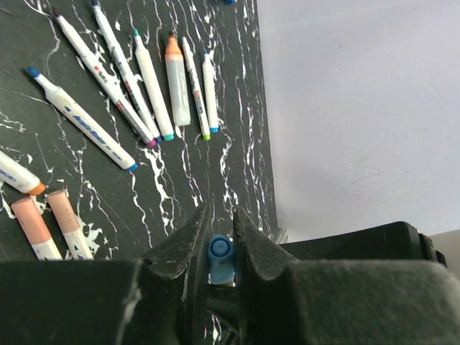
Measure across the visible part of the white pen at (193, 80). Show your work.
Real span: about 12.8 cm
Endpoints: (184, 38), (207, 139)
Span in the image = sqrt((207 - 184)^2 + (139 - 38)^2) = 104 px
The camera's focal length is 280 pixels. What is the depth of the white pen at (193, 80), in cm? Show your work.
Depth = focal length * real span / span in the image = 280 * 12.8 / 104 = 34.5 cm
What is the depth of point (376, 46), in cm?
54.5
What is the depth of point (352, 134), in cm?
60.9
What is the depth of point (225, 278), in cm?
13.9
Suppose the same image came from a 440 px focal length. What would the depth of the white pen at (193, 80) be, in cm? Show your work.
Depth = focal length * real span / span in the image = 440 * 12.8 / 104 = 54.2 cm
